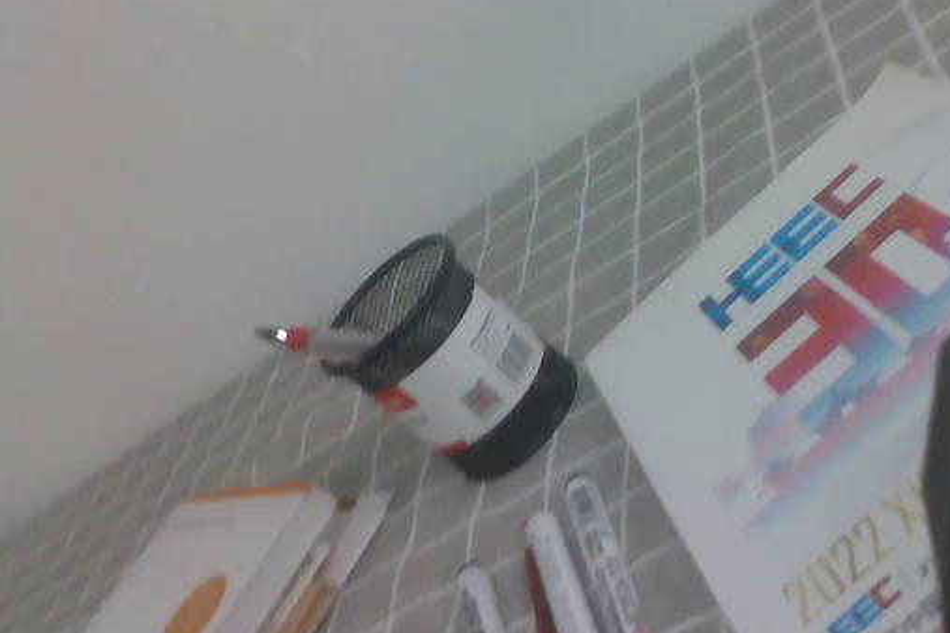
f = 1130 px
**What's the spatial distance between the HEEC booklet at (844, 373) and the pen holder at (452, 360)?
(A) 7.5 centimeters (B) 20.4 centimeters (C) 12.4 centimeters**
B

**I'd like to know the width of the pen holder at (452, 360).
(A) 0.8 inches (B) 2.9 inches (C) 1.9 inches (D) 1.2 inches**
B

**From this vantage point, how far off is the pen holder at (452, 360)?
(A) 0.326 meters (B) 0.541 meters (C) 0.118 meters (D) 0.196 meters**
B

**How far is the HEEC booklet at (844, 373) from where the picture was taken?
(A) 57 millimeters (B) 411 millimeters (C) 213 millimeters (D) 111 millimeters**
B

